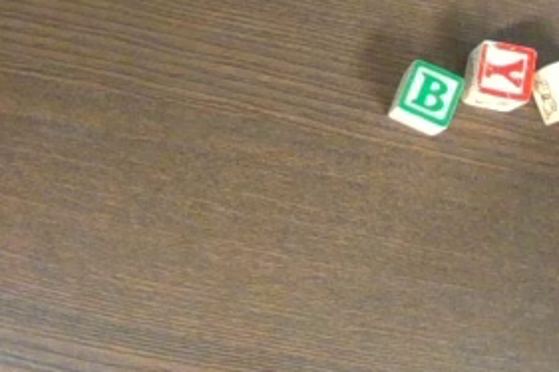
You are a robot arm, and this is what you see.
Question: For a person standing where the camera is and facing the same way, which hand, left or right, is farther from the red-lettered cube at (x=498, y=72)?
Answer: left

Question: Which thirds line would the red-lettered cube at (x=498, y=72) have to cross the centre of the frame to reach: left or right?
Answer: left

